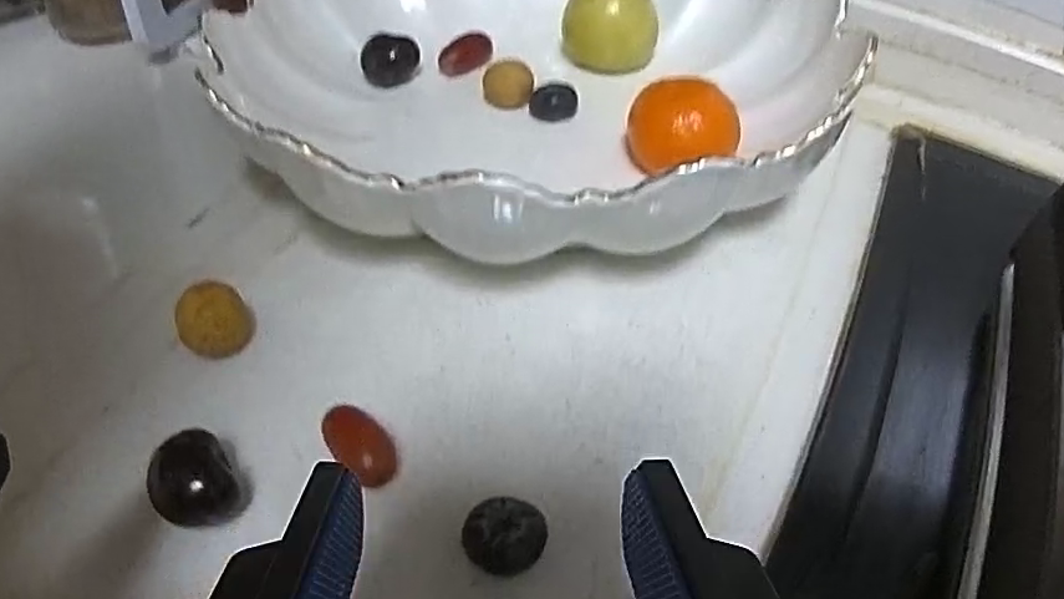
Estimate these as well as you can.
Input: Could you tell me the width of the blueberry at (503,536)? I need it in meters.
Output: 0.022 m
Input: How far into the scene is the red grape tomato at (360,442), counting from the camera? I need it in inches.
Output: 8.4 in
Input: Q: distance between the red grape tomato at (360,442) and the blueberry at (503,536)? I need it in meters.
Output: 0.051 m
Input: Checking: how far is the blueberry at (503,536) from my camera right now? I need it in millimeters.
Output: 188 mm
